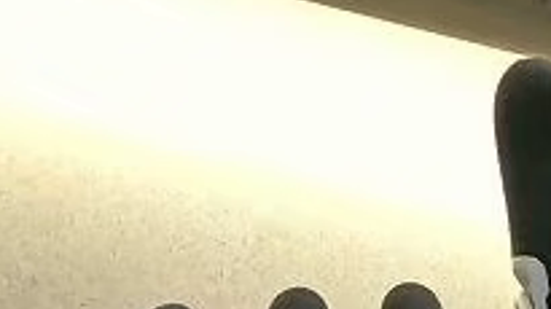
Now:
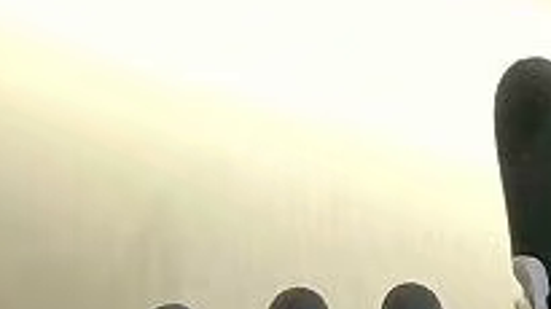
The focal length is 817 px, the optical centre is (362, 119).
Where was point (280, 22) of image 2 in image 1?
[209, 83]
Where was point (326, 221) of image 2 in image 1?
[257, 265]
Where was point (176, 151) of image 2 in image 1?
[110, 205]
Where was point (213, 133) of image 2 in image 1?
[146, 186]
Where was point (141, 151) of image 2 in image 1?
[76, 207]
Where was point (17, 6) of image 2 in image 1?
out of view
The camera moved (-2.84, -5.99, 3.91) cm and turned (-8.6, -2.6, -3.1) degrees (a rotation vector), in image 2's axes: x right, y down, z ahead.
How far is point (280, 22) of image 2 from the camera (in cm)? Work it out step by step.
Match in image 1: (209, 83)
Lens distortion: small
Corrected for the turn = (209, 83) rotated by (8.6, 2.6, 3.1) degrees = (250, -48)
Shift in y = -48 - 22 = -70 px
Pixels from centre = -48 - 119 = -167 px
Depth = (focal length * move down - pixels from centre * move ahead) / shift = (817 * (-5.99) - (-167) * 3.91) / (-70) = (-4893.83 - (-652.97)) / (-70) = -4240.86 / (-70) = 60.6 cm
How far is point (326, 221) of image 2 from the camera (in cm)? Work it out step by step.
Match in image 1: (257, 265)
Lens distortion: small
Corrected for the turn = (257, 265) rotated by (8.6, 2.6, 3.1) degrees = (292, 136)
Shift in y = 136 - 221 = -85 px
Pixels from centre = 136 - 119 = 17 px
Depth = (focal length * move down - pixels from centre * move ahead) / shift = (817 * (-5.99) - 17 * 3.91) / (-85) = (-4893.83 - 66.47) / (-85) = -4960.3 / (-85) = 58.4 cm
